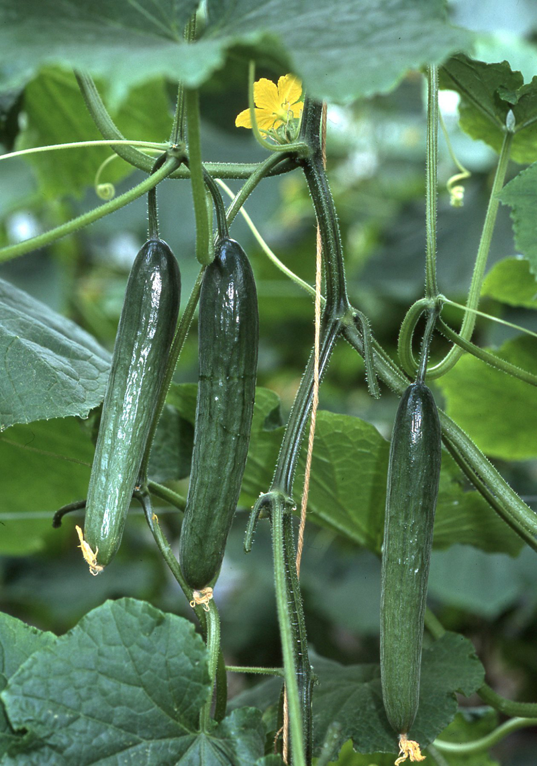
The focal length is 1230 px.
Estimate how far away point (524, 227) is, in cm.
58.5
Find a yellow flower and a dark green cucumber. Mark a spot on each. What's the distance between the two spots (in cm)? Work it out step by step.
Yellow flower: at (273, 103), depth: about 59.8 cm
Dark green cucumber: at (219, 410), depth: about 55.7 cm
Gap across the image: about 15.0 cm
Depth gap = 59.8 - 55.7 = 4.1 cm
Straight-line distance = sqrt(gap across the image^2 + depth gap^2) = sqrt(15.0^2 + 4.1^2) = 15.6 cm
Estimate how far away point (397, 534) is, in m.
0.561
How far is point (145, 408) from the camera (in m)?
0.556
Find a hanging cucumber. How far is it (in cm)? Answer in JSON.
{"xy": [408, 551], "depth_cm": 56.0}
